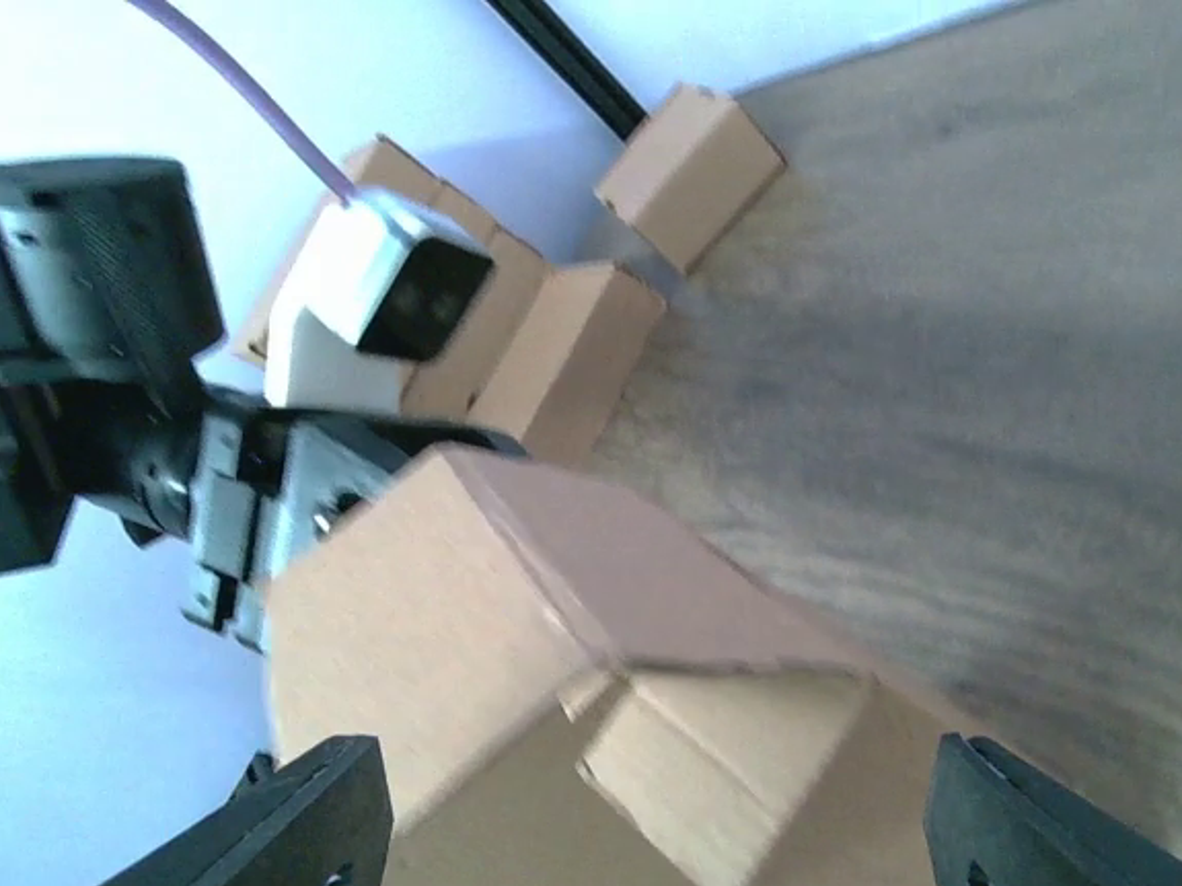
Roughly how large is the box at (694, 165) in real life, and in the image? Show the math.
Actual size ≈ 10.7 cm
Opposite edges: (635, 230), (742, 113)
Apparent size = √((742 - 635)² + (230 - 113)²) = 159 px
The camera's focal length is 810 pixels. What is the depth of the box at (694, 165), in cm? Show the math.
Depth = focal length · actual size / apparent size = 810 · 10.7 / 159 = 54.5 cm
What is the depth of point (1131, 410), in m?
0.320
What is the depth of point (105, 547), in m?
0.650
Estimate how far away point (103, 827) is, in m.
0.686
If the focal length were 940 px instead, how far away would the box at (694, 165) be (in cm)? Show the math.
Depth = focal length · actual size / apparent size = 940 · 10.7 / 159 = 63.3 cm
